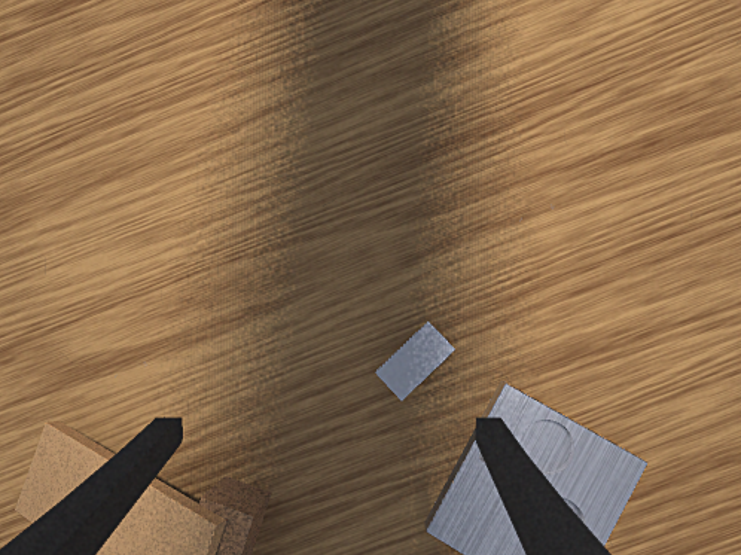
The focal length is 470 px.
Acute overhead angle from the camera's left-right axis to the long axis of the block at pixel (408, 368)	44 deg
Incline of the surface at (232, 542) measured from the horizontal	0 deg
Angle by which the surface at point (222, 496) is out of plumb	1 deg
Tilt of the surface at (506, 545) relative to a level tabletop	0 deg
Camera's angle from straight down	6 deg
